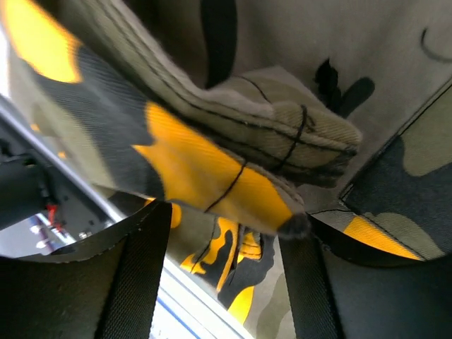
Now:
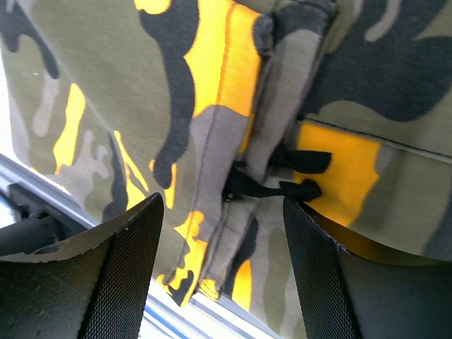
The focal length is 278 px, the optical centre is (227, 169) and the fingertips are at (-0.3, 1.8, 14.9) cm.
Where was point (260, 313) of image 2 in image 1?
[251, 333]
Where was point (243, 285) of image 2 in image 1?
[241, 306]
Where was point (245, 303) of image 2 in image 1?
[240, 319]
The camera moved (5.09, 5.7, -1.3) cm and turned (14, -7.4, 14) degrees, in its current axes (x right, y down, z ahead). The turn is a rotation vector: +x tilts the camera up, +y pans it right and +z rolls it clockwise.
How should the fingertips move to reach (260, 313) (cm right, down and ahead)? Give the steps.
Match in image 1: (251, 333)
Lens distortion: small
With the camera's turn undone = (251, 333) rotated by (-14, 7.4, -14) degrees = (355, 431)
Shift in y = 431 - 313 = 118 px
Pixels from centre = 431 - 169 = 262 px
Depth = (focal length * move down - pixels from centre * move ahead) / shift = (278 * 5.7 - 262 * (-1.3)) / 118 = (1584.6 - (-340.6)) / 118 = 1925.2 / 118 = 16.3 cm
Right of the camera: about 2.0 cm
Down from the camera: about 8.6 cm
Offset = (right, down, depth) - fingertips = (2.0, 8.6, 16.3) - (-0.3, 1.8, 14.9) = (2.3, 6.8, 1.4) cm
Is that point where the fingertips would close? no
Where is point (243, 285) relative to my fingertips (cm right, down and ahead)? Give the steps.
Match in image 1: (241, 306)
Lens distortion: small
With the camera's turn undone = (241, 306) rotated by (-14, 7.4, -14) degrees = (332, 394)
Shift in y = 394 - 285 = 109 px
Pixels from centre = 394 - 169 = 225 px
Depth = (focal length * move down - pixels from centre * move ahead) / shift = (278 * 5.7 - 225 * (-1.3)) / 109 = (1584.6 - (-292.5)) / 109 = 1877.1 / 109 = 17.2 cm
Right of the camera = (x - centre x) * depth / focal length = (243 - 227) * 17.2 / 278 = 1.0 cm
Down from the camera = (y - centre y) * depth / focal length = (285 - 169) * 17.2 / 278 = 7.2 cm
Offset = (right, down, depth) - fingertips = (1.0, 7.2, 17.2) - (-0.3, 1.8, 14.9) = (1.3, 5.4, 2.3) cm
Is that point where the fingertips would close? no
